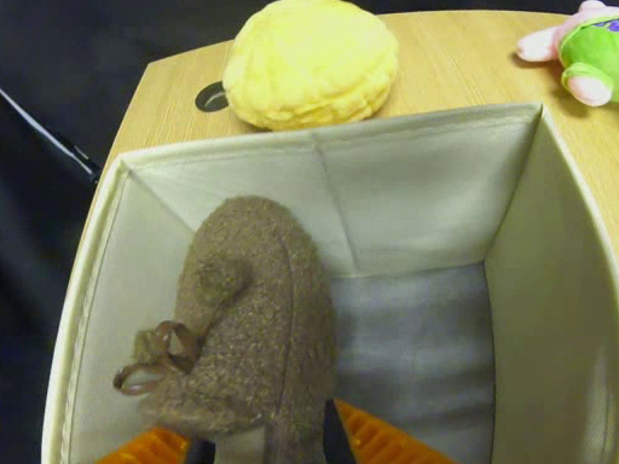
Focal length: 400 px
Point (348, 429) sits 11.1 centimetres from the camera.
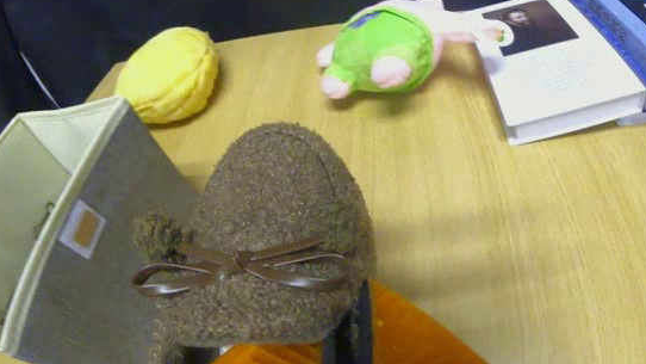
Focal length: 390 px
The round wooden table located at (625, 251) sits 27.0 centimetres from the camera.
